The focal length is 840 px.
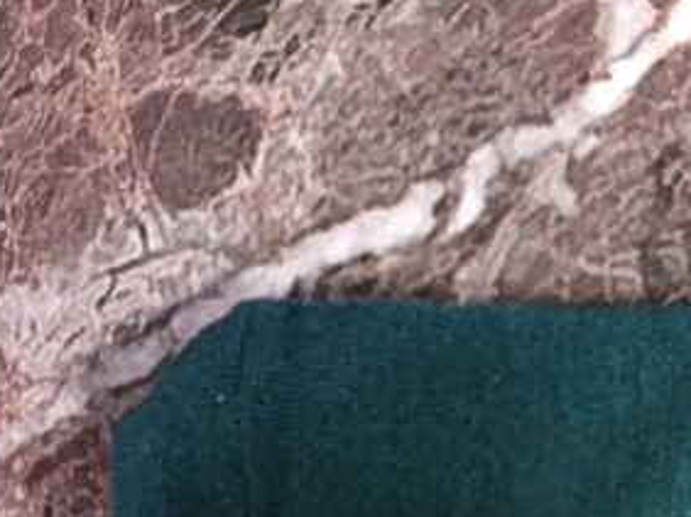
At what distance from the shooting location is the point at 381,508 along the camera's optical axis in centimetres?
9.8

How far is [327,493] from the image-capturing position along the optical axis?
0.098m

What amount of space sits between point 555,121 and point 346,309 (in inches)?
1.40

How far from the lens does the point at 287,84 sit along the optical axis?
0.349 feet

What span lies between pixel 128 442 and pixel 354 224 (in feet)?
0.127

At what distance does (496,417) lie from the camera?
98mm

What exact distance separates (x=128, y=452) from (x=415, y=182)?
0.160 feet

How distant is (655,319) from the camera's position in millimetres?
99

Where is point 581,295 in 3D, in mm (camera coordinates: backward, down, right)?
(-103, 5, 29)

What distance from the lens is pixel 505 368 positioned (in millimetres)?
99

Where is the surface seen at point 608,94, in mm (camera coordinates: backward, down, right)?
(-104, -21, 34)

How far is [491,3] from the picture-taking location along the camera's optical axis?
0.105 m

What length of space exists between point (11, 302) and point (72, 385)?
0.045 feet

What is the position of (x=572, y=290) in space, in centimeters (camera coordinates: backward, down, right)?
(-10.3, 0.4, 2.8)

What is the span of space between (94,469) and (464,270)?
5.5 cm

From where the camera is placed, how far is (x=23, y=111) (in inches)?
4.28

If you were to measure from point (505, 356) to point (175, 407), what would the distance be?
40mm

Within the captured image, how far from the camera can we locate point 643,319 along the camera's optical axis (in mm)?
99
